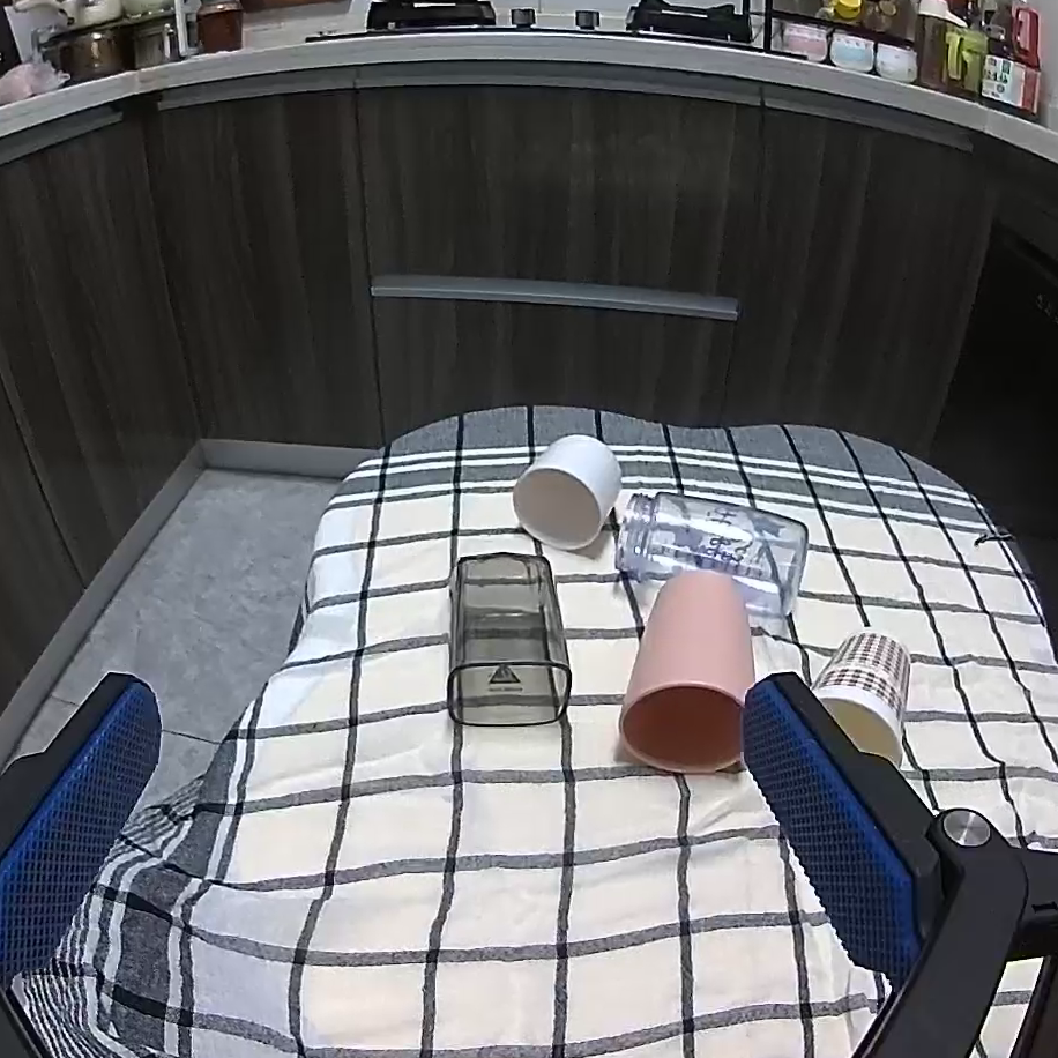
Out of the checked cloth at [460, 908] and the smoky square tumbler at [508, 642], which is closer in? Looks like the checked cloth.
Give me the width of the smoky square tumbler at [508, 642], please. About 7.6 centimetres.
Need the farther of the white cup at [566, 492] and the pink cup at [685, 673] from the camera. That would be the white cup.
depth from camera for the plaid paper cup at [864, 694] Estimated at 31.6 centimetres.
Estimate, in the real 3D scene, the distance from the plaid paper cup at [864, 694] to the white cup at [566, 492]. Roughly 25.0 centimetres in a straight line.
